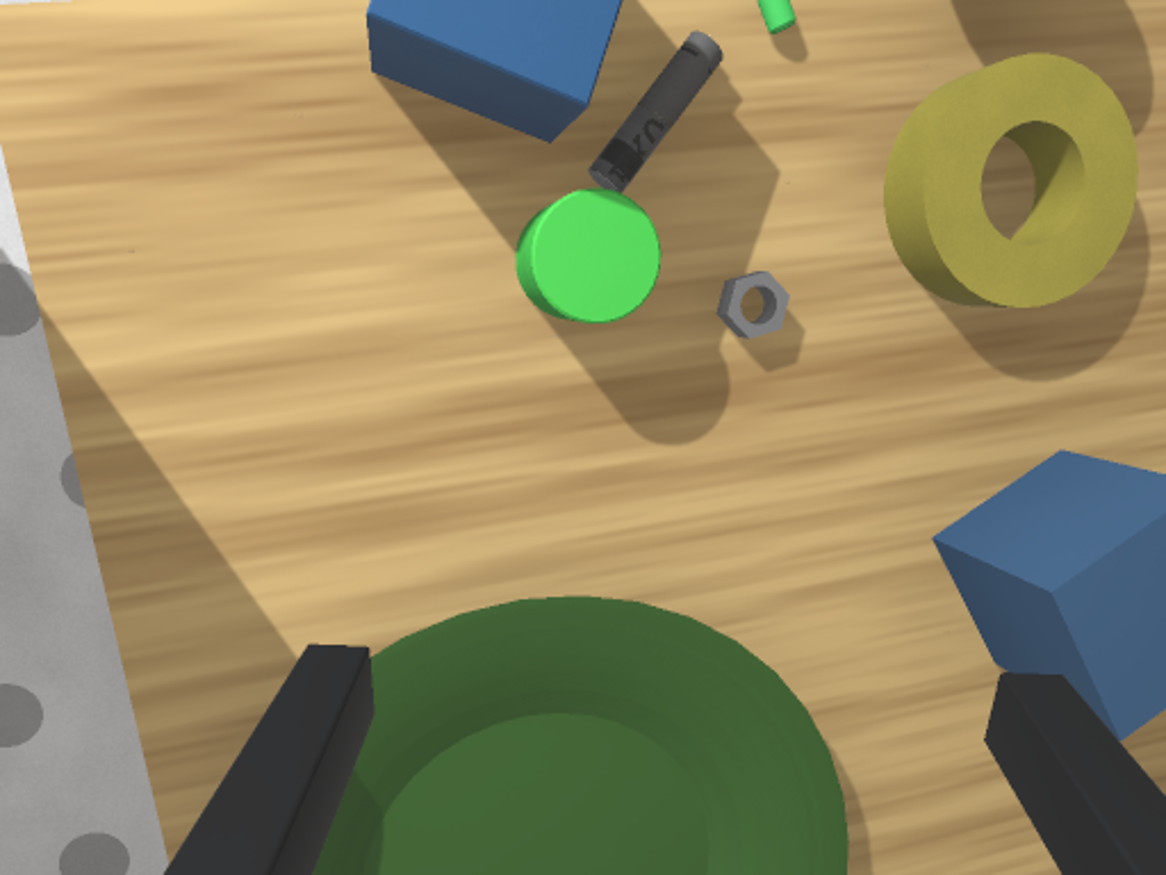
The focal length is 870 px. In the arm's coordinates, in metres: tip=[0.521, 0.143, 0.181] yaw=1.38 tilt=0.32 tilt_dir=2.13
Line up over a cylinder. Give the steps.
Cylinder: pixel (588, 256)
Spot straight below the gripper: (513, 459)
Error right in the picture ≈ 0.012 m
Error up in the picture ≈ 0.053 m
Picture right, in the arm's axes = (cos(yaw), sin(yaw)) = (cos(1.38), sin(1.38)) = (0.190, 0.982)
Picture up, in the arm's axes = (-sin(yaw), cos(yaw)) = (-0.982, 0.190)
Move = error right × picture right + error up × picture up = 0.012 × (0.190, 0.982) + 0.053 × (-0.982, 0.190) = (-0.050, 0.022) m
New position = tip + move = (0.521, 0.143) + (-0.050, 0.022) = (0.471, 0.165) m
Distance to move = √((-0.050)² + 0.022²) = 0.055 m
Already lined up (within 0.02 m)? 0.055 ≥ 0.02, so no
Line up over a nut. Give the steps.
Nut: pixel (770, 304)
Spot straight below the gripper: (513, 459)
Error right in the picture ≈ 0.069 m
Error up in the picture ≈ 0.044 m
Picture right, in the arm's axes = (cos(yaw), sin(yaw)) = (cos(1.38), sin(1.38)) = (0.190, 0.982)
Picture up, in the arm's axes = (-sin(yaw), cos(yaw)) = (-0.982, 0.190)
Move = error right × picture right + error up × picture up = 0.069 × (0.190, 0.982) + 0.044 × (-0.982, 0.190) = (-0.030, 0.076) m
New position = tip + move = (0.521, 0.143) + (-0.030, 0.076) = (0.491, 0.219) m
Distance to move = √((-0.030)² + 0.076²) = 0.082 m
Already lined up (within 0.02 m)? 0.082 ≥ 0.02, so no
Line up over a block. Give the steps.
Block: pixel (1071, 582)
Spot straight below the gripper: (513, 459)
Error right in the picture ≈ 0.135 m
Error up in the picture ≈ -0.023 m
Picture right, in the arm's axes = (cos(yaw), sin(yaw)) = (cos(1.38), sin(1.38)) = (0.190, 0.982)
Picture up, in the arm's axes = (-sin(yaw), cos(yaw)) = (-0.982, 0.190)
Move = error right × picture right + error up × picture up = 0.135 × (0.190, 0.982) + (-0.023) × (-0.982, 0.190) = (0.048, 0.128) m
New position = tip + move = (0.521, 0.143) + (0.048, 0.128) = (0.569, 0.271) m
Distance to move = √(0.048² + 0.128²) = 0.137 m
Already lined up (within 0.02 m)? 0.137 ≥ 0.02, so no
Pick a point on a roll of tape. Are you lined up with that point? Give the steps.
Roll of tape: pixel (1066, 178)
Spot straight below the gripper: (513, 459)
Error right in the picture ≈ 0.151 m
Error up in the picture ≈ 0.081 m
Picture right, in the arm's axes = (cos(yaw), sin(yaw)) = (cos(1.38), sin(1.38)) = (0.190, 0.982)
Picture up, in the arm's axes = (-sin(yaw), cos(yaw)) = (-0.982, 0.190)
Move = error right × picture right + error up × picture up = 0.151 × (0.190, 0.982) + 0.081 × (-0.982, 0.190) = (-0.051, 0.164) m
New position = tip + move = (0.521, 0.143) + (-0.051, 0.164) = (0.470, 0.307) m
Distance to move = √((-0.051)² + 0.164²) = 0.172 m
Lined up (within 0.02 m)? 0.172 ≥ 0.02, so no
